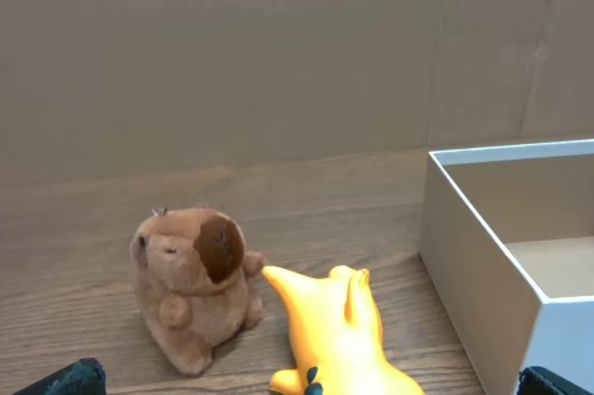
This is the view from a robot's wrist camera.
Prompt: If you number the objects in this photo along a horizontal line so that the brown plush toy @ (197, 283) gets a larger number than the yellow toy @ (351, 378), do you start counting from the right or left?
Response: Right.

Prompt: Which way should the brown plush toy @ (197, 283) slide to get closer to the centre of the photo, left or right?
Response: Right.

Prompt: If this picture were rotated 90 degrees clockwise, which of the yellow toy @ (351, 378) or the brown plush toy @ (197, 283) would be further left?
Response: The yellow toy.

